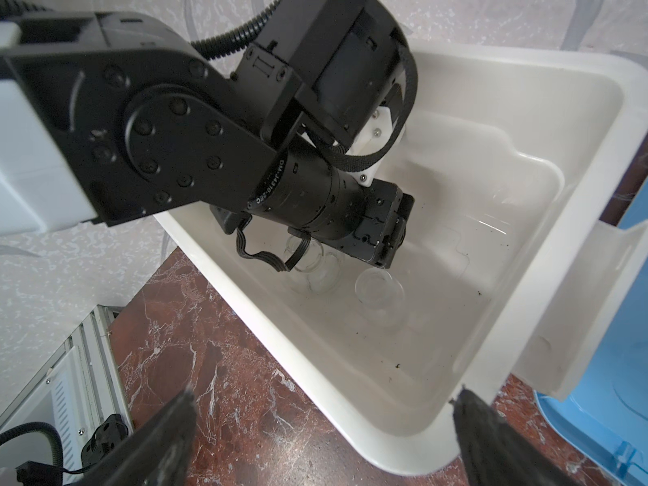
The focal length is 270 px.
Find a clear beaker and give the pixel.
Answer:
(376, 295)

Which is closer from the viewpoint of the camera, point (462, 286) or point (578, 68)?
point (578, 68)

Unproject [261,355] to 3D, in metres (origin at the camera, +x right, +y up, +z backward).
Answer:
(-0.082, -0.137, -0.354)

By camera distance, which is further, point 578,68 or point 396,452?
point 578,68

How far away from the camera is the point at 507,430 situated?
7.2 centimetres

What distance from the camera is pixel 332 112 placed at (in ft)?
0.486

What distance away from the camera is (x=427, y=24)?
1.534 feet

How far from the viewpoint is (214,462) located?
321 mm

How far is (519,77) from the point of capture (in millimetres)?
171

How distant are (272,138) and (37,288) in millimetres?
566

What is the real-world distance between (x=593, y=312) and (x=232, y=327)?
14.78 inches

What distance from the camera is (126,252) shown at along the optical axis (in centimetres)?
51.8

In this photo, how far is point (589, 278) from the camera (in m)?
0.136

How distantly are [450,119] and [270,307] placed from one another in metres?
0.201

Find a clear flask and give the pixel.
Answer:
(312, 269)

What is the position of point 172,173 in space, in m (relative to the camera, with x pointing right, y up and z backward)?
(-0.061, 0.026, -0.109)

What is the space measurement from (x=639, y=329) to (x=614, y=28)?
31.9cm

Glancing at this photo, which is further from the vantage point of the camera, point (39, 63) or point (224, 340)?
point (224, 340)

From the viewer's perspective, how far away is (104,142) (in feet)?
0.307
